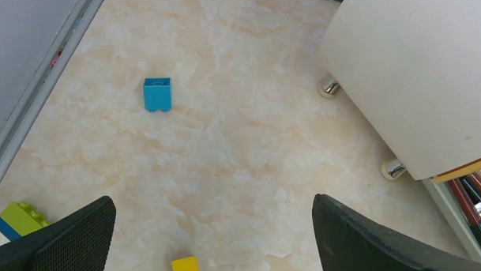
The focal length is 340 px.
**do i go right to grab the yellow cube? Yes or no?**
No

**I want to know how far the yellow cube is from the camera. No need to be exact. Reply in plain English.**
Seen from the camera, the yellow cube lies at a depth of 0.34m.

